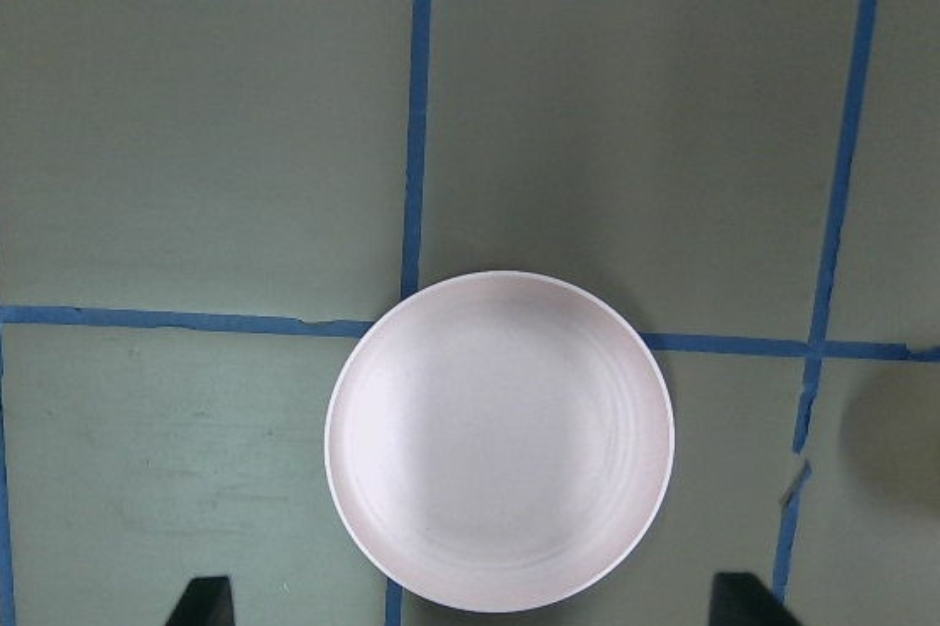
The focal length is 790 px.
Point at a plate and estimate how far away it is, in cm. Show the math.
Location: (497, 432)
Opposite edges: (325, 441), (673, 441)
Apparent span = 673 - 325 = 348 px
True span ≈ 19.6 cm
Distance = focal length × true span / apparent span = 790 × 19.6 / 348 = 44.5 cm
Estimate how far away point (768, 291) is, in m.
0.455
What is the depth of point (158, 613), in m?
0.490
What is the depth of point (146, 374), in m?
0.459
